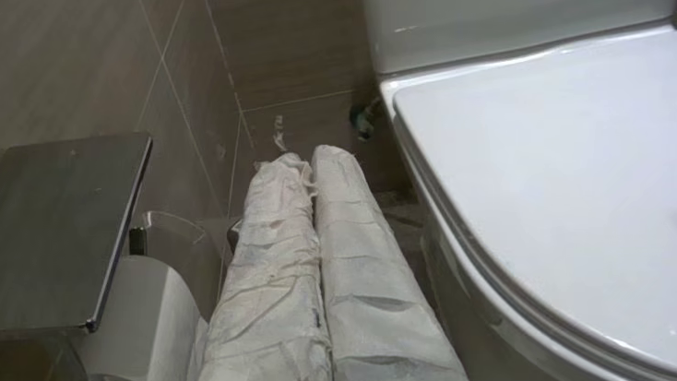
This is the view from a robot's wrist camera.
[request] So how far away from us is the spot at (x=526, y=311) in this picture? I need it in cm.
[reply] 55.5 cm.
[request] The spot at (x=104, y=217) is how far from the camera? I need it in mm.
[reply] 323 mm.
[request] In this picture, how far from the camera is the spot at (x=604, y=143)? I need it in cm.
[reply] Maybe 68.0 cm.
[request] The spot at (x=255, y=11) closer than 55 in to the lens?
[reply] yep
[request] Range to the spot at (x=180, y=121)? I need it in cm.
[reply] Looks like 79.8 cm.
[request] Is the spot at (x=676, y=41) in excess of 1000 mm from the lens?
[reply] nope
